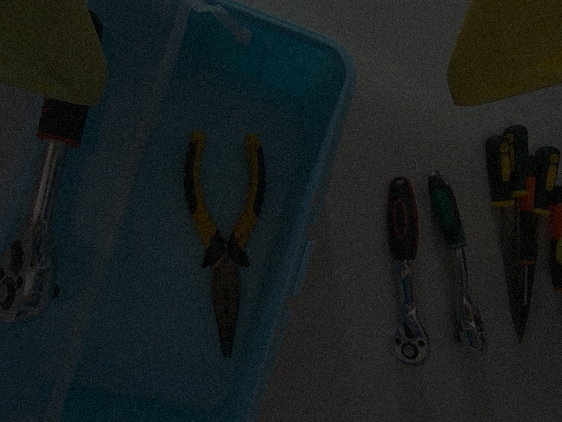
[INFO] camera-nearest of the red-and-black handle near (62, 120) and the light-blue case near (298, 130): the red-and-black handle
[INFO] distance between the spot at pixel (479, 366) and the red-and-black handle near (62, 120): 353 mm
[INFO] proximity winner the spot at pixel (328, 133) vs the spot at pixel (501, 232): the spot at pixel (328, 133)
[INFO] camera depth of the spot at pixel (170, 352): 248 mm
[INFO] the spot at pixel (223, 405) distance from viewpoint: 252 mm
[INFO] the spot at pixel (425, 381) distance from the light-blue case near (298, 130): 233 mm
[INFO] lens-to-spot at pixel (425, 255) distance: 288 mm
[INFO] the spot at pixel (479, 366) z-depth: 297 mm
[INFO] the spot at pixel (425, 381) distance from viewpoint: 287 mm
